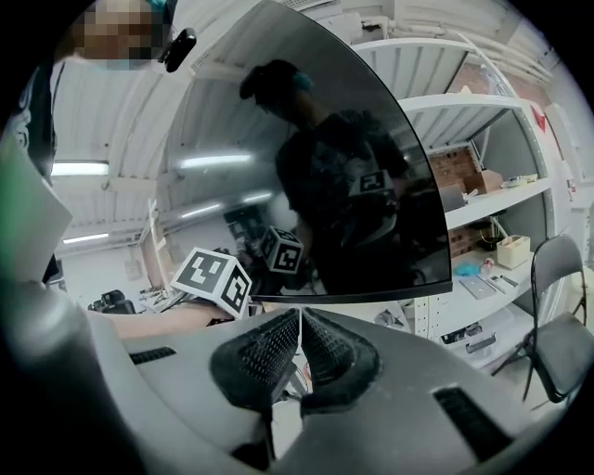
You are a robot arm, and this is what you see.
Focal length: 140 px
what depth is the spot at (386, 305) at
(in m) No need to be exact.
About 0.67 m
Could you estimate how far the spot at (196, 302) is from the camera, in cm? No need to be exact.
About 15 cm
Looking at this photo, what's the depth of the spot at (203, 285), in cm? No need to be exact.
About 14 cm
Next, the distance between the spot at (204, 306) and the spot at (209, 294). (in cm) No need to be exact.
About 4 cm
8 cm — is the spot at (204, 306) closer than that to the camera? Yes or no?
No
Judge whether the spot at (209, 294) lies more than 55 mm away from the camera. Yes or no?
Yes
